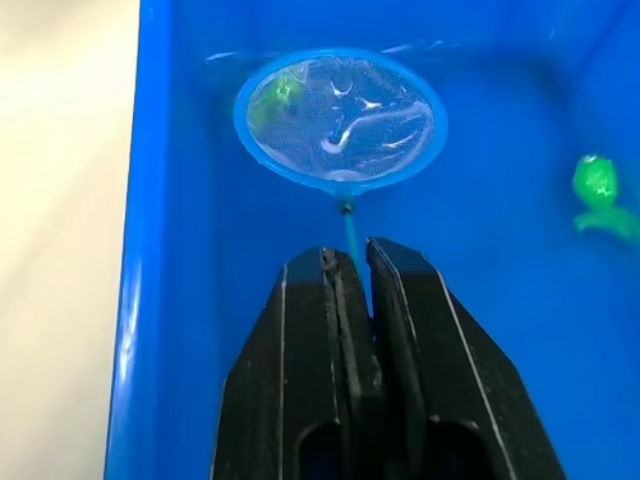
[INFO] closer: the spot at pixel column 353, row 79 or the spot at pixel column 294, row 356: the spot at pixel column 294, row 356
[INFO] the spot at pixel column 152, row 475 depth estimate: 105 mm
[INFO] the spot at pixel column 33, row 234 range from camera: 199 mm
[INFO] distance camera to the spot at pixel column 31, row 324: 180 mm
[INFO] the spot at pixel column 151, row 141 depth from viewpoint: 150 mm
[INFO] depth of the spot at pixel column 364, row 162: 165 mm
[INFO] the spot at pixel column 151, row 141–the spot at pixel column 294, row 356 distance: 110 mm
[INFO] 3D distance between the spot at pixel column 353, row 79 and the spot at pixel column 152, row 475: 136 mm
